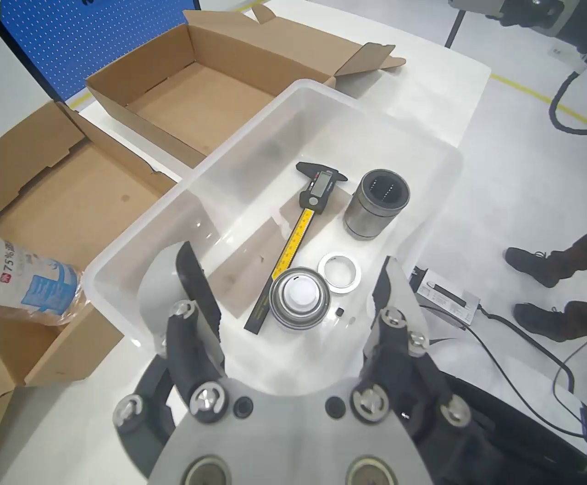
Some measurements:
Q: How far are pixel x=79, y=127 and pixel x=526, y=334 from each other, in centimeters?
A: 155.0 cm.
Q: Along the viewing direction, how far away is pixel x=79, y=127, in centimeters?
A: 31.0 cm.
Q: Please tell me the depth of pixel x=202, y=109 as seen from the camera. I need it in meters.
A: 0.368 m.
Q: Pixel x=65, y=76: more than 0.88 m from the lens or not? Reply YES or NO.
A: YES.
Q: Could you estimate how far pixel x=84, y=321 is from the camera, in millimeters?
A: 175 mm.
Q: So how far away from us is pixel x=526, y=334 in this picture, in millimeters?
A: 861 mm.
